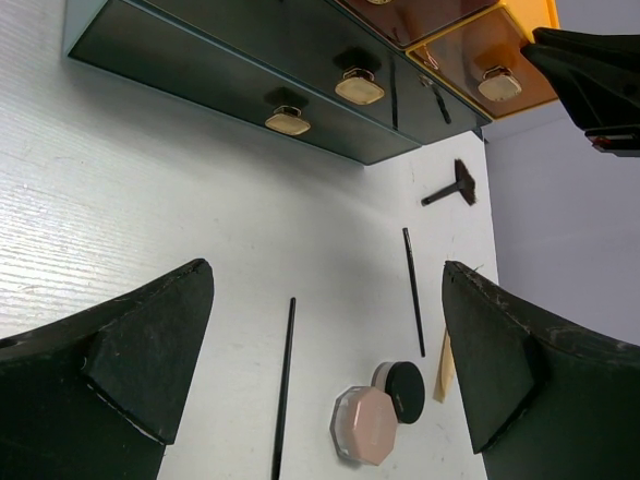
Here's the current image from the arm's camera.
Relative to the end effector, the puff at (365, 423) falls on the right.
